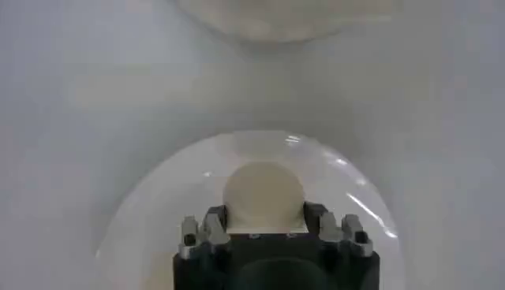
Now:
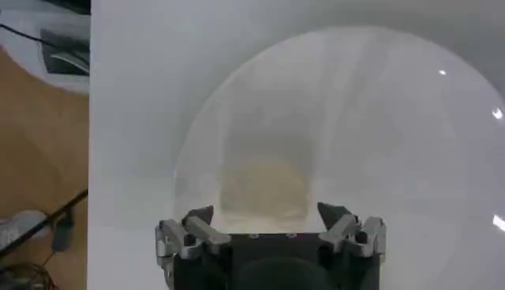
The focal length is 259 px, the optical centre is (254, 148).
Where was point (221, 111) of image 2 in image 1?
[130, 220]
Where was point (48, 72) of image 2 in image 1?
out of view
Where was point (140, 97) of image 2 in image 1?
[50, 216]
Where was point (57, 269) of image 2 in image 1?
out of view
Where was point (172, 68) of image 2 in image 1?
[80, 184]
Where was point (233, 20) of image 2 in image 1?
[133, 133]
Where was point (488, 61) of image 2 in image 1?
[350, 136]
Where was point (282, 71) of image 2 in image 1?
[181, 176]
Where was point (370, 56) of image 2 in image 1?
[253, 152]
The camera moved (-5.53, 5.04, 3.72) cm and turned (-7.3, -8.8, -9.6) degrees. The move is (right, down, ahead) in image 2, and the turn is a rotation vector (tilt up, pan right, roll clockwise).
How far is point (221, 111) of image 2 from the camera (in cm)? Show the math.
In image 1: (130, 220)
Lens distortion: small
Corrected for the turn = (130, 220) rotated by (7.3, 8.8, 9.6) degrees = (171, 166)
Parallax in y = 166 - 111 = 55 px
Pixels from centre = 166 - 148 = 18 px
Depth = (focal length × move down - pixels from centre × move ahead) / parallax = (259 × 5.04 - 18 × 3.72) / 55 = (1305.36 - 66.96) / 55 = 1238.4 / 55 = 22.5 cm
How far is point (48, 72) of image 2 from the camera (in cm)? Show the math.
In image 1: out of view, so can't triangulate
Estimated depth ≈ 75.2 cm
